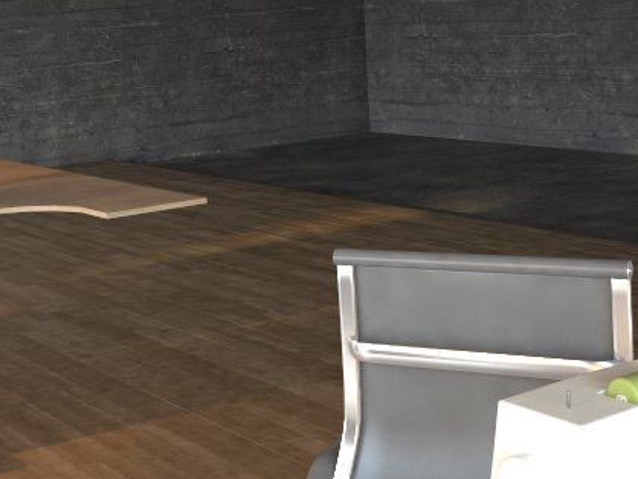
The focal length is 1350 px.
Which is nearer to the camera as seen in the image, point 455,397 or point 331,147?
point 455,397

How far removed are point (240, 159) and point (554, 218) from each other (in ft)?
13.8

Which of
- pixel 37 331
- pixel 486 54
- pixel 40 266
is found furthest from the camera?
pixel 486 54

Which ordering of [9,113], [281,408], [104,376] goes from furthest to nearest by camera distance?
[9,113] > [104,376] > [281,408]

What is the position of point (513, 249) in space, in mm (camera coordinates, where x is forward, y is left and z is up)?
(7096, -983, -44)

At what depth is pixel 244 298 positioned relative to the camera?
6270mm

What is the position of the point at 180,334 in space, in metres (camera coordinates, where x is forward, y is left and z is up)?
(5.66, 0.58, -0.40)

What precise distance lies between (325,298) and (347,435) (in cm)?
405

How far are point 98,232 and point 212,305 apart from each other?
7.30 feet

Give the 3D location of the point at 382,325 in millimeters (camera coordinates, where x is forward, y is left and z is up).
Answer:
(2109, -95, -131)

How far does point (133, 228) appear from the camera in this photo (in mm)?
8265

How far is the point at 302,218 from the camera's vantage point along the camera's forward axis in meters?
8.30

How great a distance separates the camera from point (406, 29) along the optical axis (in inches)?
506

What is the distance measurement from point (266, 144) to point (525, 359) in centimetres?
1093

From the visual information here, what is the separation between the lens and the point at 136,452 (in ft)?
13.9

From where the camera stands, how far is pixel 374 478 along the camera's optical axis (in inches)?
84.4

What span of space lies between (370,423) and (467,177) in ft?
26.6

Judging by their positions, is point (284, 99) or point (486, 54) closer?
point (486, 54)

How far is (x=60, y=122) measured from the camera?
37.8 feet

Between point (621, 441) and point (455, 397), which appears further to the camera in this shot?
point (455, 397)

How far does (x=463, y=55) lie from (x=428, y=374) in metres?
10.4

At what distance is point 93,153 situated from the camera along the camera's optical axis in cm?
1176

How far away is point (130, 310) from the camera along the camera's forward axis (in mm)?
6127
